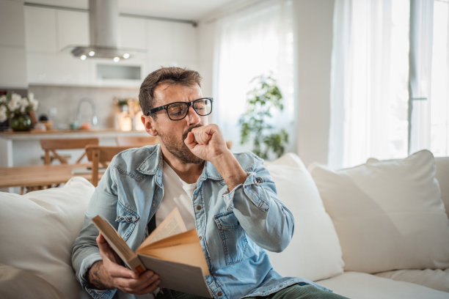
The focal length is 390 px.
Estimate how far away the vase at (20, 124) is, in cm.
483.6
